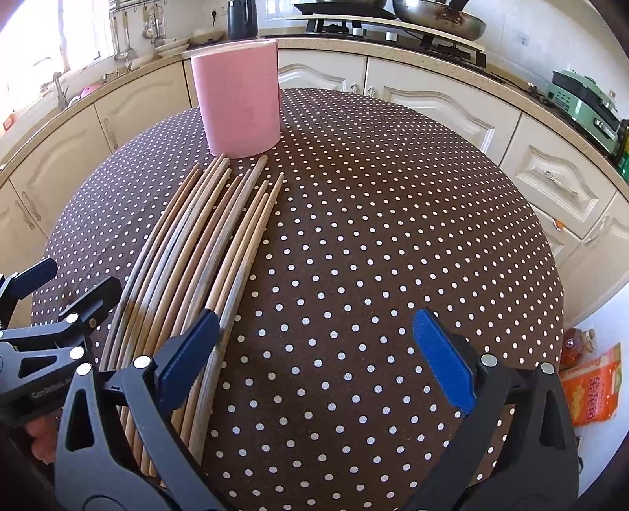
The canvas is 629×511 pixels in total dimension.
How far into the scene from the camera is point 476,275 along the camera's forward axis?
14.7 cm

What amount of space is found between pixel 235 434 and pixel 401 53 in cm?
68.2

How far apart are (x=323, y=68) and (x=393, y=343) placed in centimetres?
69.7

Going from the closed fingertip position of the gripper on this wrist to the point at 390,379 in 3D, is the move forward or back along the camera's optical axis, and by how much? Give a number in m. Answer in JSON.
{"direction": "back", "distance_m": 0.023}

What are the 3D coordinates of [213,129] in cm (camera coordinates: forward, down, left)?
(20.7, -11.1, 10.0)

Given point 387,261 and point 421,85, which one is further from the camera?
point 421,85

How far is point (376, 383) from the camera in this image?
0.106m

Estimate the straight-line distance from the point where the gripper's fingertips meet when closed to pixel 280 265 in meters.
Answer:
0.038

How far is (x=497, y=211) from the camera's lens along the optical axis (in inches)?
7.50

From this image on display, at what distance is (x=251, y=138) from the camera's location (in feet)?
0.709

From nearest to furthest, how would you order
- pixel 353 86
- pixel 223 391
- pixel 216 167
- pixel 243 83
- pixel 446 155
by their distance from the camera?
pixel 223 391, pixel 243 83, pixel 216 167, pixel 446 155, pixel 353 86

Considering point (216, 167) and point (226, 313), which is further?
point (216, 167)

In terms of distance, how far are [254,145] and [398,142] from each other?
162mm

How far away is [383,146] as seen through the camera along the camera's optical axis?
247 mm

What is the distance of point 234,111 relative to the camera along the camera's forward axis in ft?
0.622

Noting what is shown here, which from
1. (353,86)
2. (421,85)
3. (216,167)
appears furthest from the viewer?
(353,86)

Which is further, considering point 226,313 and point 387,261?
point 387,261

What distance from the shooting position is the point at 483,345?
0.114 m

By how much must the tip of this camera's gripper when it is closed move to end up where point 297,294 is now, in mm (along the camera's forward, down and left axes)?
(9, -6, 11)

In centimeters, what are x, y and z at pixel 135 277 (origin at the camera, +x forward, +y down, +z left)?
(13.3, 2.5, 12.5)

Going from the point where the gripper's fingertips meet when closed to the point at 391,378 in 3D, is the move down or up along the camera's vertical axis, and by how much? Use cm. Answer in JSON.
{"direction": "down", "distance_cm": 3.4}

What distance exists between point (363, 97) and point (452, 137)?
16.8 centimetres

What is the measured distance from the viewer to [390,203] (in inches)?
7.44

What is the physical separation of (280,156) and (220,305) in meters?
0.156

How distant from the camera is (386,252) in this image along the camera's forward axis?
0.158 m

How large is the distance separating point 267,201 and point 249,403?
140 mm

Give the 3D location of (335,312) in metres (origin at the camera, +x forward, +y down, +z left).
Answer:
(0.132, 0.039, -0.011)
